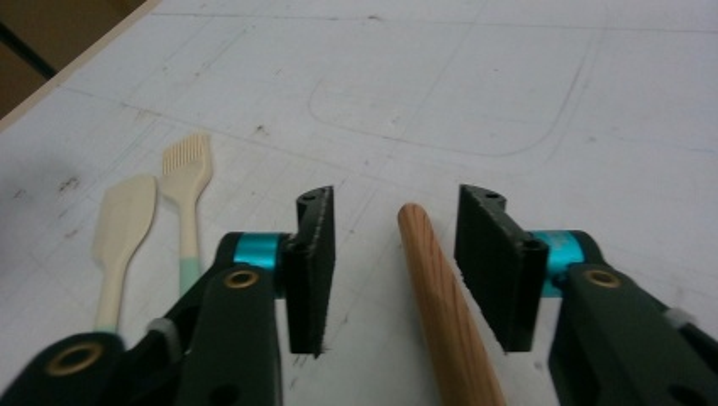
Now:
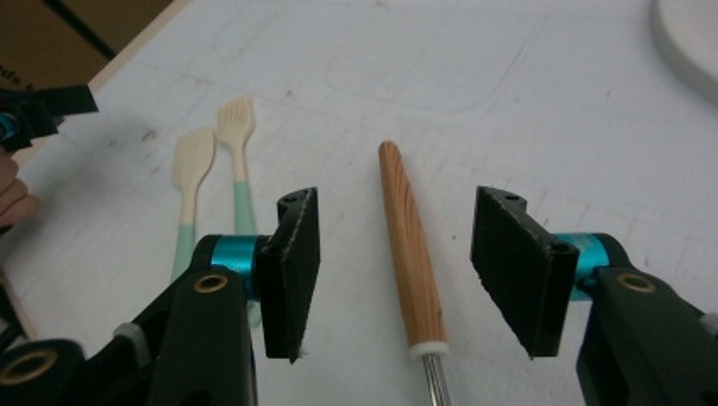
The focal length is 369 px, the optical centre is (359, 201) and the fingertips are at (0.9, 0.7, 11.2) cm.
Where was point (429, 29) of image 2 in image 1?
[444, 46]
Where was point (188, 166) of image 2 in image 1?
[117, 230]
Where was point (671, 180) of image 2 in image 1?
out of view
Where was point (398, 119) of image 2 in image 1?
[417, 165]
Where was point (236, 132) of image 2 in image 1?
[186, 182]
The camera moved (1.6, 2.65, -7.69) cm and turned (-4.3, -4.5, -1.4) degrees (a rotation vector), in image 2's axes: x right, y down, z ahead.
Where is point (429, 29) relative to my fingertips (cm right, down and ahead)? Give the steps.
In image 1: (444, 46)
Lens distortion: small
Corrected for the turn = (444, 46) rotated by (4.3, 4.5, 1.4) degrees = (483, 11)
Shift in x = 483 - 429 = 54 px
Pixels from centre = 483 - 359 = 124 px
Depth = (focal length * move right - pixels from centre * move ahead) / shift = (369 * 1.6 - 124 * (-7.69)) / 54 = (590.4 - (-953.56)) / 54 = 1543.96 / 54 = 28.6 cm
Right of the camera = (x - centre x) * depth / focal length = (429 - 359) * 28.6 / 369 = 5.4 cm
Down from the camera = (y - centre y) * depth / focal length = (29 - 201) * 28.6 / 369 = -13.3 cm
Offset = (right, down, depth) - fingertips = (5.4, -13.3, 28.6) - (0.9, 0.7, 11.2) = (4.5, -14.0, 17.4) cm
If I closed now, would that point be between the fingertips? no
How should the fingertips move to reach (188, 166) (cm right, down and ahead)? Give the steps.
In image 1: (117, 230)
Lens distortion: small
Corrected for the turn = (117, 230) rotated by (4.3, 4.5, 1.4) degrees = (157, 196)
Shift in x = 157 - 188 = -31 px
Pixels from centre = 157 - 359 = -202 px
Depth = (focal length * move right - pixels from centre * move ahead) / shift = (369 * 1.6 - (-202) * (-7.69)) / (-31) = (590.4 - 1553.38) / (-31) = -962.98 / (-31) = 31.1 cm
Right of the camera = (x - centre x) * depth / focal length = (188 - 359) * 31.1 / 369 = -14.4 cm
Down from the camera = (y - centre y) * depth / focal length = (166 - 201) * 31.1 / 369 = -2.9 cm
Offset = (right, down, depth) - fingertips = (-14.4, -2.9, 31.1) - (0.9, 0.7, 11.2) = (-15.3, -3.6, 19.9) cm
If I closed now, would that point be between the fingertips? no
